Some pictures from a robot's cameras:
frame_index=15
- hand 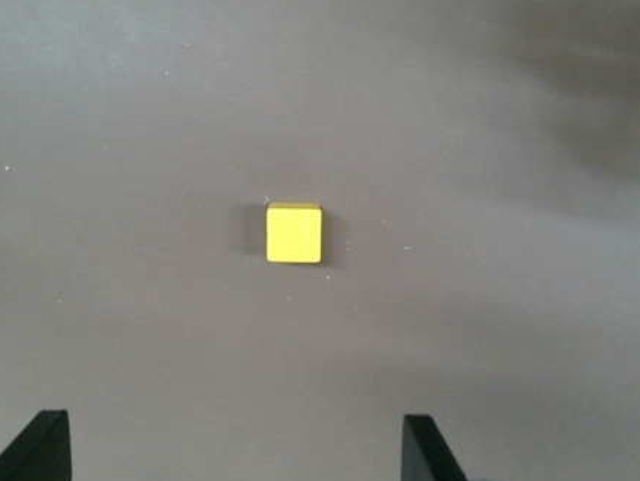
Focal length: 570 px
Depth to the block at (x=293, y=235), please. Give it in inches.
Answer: 20.5 inches
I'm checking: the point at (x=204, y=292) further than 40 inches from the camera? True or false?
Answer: false
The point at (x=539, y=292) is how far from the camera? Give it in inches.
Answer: 23.1 inches
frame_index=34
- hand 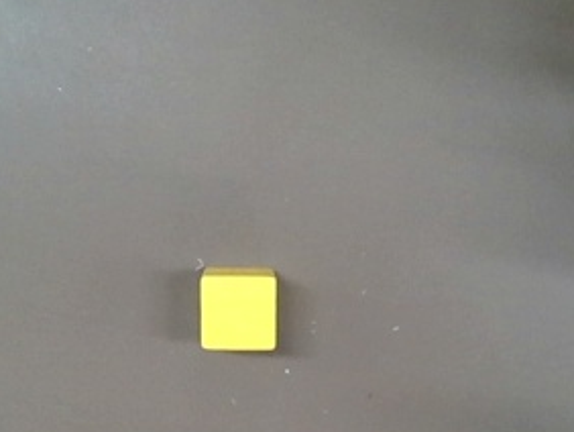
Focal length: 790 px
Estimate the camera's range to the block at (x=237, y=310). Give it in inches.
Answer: 20.3 inches
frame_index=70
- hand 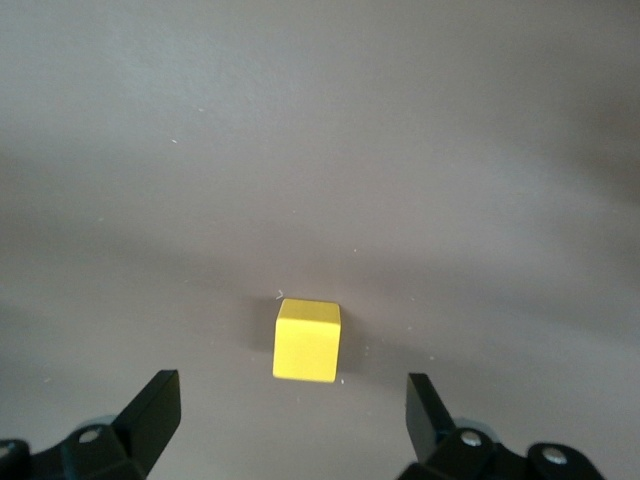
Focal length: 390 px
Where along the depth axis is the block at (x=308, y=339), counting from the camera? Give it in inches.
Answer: 11.7 inches
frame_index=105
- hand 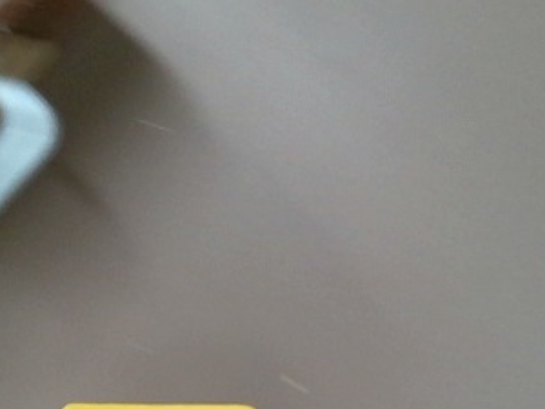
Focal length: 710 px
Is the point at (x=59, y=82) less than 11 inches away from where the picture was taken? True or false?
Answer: false
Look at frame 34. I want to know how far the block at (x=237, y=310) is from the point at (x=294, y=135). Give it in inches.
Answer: 5.1 inches
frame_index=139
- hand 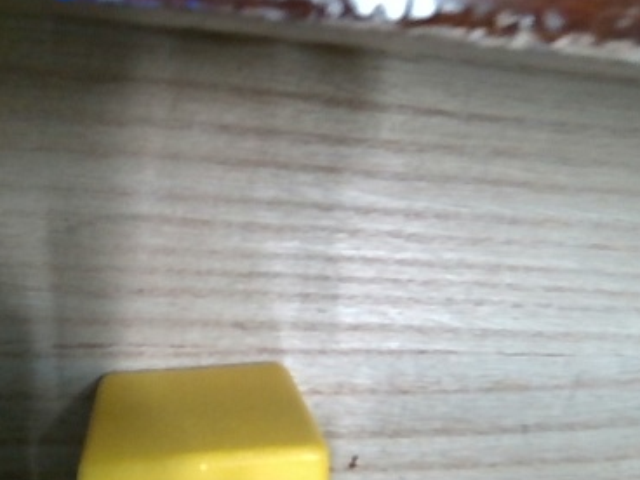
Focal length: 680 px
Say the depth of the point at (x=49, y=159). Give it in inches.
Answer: 6.0 inches
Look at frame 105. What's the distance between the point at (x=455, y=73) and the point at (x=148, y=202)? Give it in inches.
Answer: 8.1 inches
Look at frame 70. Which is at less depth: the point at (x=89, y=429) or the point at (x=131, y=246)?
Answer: the point at (x=89, y=429)
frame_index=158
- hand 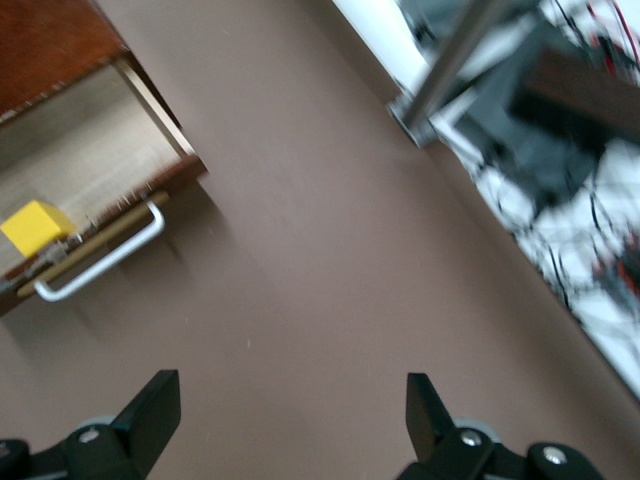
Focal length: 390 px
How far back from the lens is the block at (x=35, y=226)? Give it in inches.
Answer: 17.1 inches
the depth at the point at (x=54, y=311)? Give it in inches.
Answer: 23.2 inches
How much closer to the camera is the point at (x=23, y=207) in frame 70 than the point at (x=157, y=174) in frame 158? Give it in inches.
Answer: 4.1 inches
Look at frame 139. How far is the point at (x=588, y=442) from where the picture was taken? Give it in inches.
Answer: 7.9 inches
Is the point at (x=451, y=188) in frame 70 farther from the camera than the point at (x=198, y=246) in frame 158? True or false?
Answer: false
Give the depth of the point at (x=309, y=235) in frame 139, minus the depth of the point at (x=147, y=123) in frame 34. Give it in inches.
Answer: -15.2 inches
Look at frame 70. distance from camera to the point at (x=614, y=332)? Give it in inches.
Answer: 13.3 inches
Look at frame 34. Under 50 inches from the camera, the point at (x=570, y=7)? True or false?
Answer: true
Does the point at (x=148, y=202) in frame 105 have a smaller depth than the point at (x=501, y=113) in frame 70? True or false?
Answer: false
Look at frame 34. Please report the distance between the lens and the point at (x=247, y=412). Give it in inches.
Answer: 22.4 inches
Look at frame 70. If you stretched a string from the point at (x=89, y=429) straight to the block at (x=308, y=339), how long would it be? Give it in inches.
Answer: 7.8 inches
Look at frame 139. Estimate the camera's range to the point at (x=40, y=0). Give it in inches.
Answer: 3.1 inches
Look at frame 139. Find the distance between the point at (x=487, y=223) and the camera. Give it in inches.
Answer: 7.1 inches
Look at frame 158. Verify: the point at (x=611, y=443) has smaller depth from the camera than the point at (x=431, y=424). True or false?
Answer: false
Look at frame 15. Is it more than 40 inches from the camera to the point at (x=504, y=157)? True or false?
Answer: false
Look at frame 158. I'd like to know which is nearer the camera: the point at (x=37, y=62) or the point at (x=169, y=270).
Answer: the point at (x=37, y=62)
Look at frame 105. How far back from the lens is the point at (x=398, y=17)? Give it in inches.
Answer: 17.9 inches
